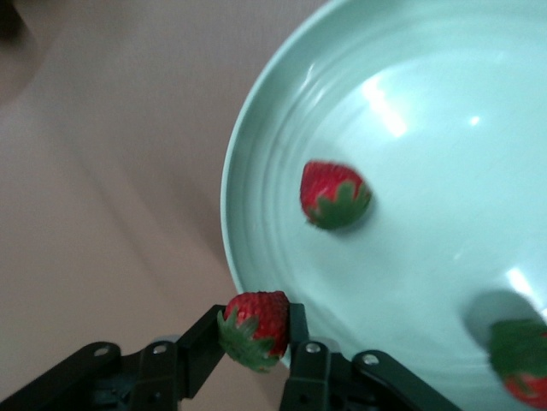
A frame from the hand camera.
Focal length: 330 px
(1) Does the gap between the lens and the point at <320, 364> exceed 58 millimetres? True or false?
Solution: true
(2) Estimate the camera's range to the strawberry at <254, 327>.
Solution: 12.7 centimetres, roughly.
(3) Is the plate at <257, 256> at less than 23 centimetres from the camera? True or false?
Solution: true
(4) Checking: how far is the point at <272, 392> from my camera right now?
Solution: I'd estimate 20.0 centimetres.
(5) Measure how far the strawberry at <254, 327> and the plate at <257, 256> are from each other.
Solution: It's about 5.1 centimetres.
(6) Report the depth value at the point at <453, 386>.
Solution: Approximately 15.2 centimetres.
